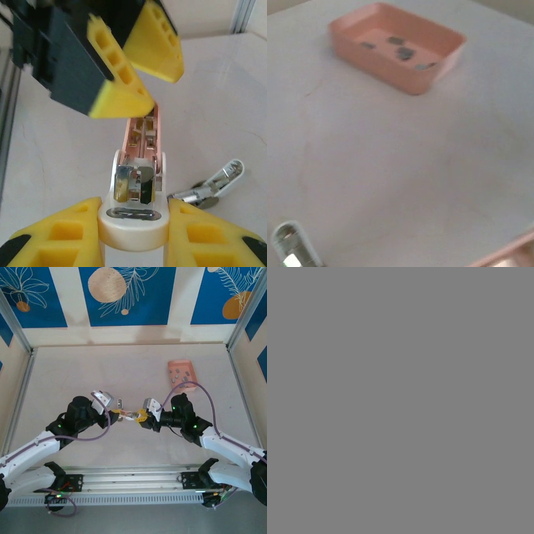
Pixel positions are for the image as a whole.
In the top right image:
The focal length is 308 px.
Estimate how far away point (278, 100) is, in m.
0.413
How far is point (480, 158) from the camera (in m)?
0.365
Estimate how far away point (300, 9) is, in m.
0.581
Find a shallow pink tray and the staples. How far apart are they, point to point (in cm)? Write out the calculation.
Shallow pink tray: pixel (374, 63), depth: about 43.7 cm
Staples: pixel (405, 54), depth: about 49.3 cm
Offset in the image plane: about 6.2 cm
Depth offset = 49.3 - 43.7 = 5.6 cm
Distance = sqrt(offset in the image plane^2 + depth offset^2) = sqrt(6.2^2 + 5.6^2) = 8.4 cm
